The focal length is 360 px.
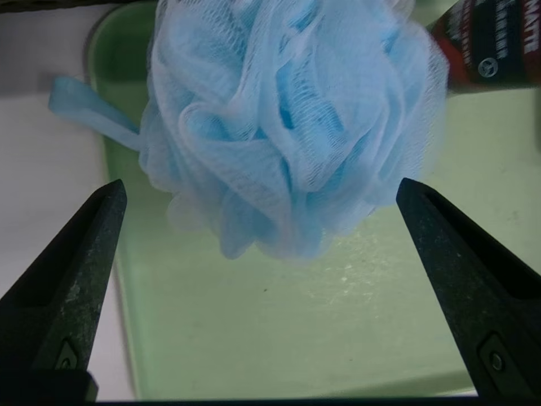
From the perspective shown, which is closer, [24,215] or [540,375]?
[540,375]

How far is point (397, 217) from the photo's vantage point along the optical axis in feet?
0.829

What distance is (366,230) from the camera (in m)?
0.249

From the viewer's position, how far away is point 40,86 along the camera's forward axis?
205 millimetres

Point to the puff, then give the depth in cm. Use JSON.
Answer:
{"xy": [292, 124], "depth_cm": 13.0}

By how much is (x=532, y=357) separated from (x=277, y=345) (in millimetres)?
189

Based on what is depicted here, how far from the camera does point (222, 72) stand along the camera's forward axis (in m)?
0.120

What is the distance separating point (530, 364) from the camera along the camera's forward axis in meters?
0.073

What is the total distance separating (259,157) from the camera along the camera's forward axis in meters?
0.130

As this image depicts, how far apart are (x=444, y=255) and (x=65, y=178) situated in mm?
207

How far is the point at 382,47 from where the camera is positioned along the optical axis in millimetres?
135

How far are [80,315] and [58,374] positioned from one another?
23 millimetres

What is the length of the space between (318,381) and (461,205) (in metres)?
0.154

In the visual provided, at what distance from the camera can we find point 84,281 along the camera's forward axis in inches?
3.16

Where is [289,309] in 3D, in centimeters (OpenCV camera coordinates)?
(1.2, 7.0, 24.3)

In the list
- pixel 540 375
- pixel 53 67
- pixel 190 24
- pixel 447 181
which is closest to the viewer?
pixel 540 375

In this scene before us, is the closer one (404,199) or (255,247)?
(404,199)

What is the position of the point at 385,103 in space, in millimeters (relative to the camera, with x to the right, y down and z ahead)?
(40, -35, 133)
